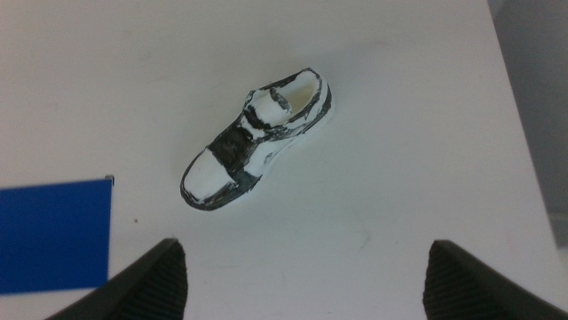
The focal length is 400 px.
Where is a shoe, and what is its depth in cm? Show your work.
Pixel: (257, 138)
Endpoints: (186, 202), (318, 75)
Apparent span = sqrt((318 - 186)^2 + (202 - 75)^2) = 183 px
True span: about 15.6 cm
Distance from the camera = focal length * true span / apparent span = 400 * 15.6 / 183 = 34.1 cm
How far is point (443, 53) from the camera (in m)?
0.392
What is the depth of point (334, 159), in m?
0.372
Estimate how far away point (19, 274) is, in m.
0.376
